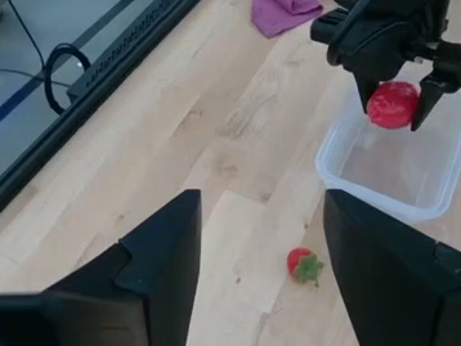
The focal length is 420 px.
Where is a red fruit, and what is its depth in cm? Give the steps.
Position in the image: (395, 98)
Edges: (382, 126), (403, 81)
Span in the image = √((403 - 382)² + (126 - 81)²) = 50 px
Real span ≈ 4.7 cm
Distance from the camera = focal length × real span / span in the image = 420 × 4.7 / 50 = 39.5 cm
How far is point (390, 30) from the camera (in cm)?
31.5
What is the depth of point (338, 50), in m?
0.335
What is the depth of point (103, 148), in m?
0.488
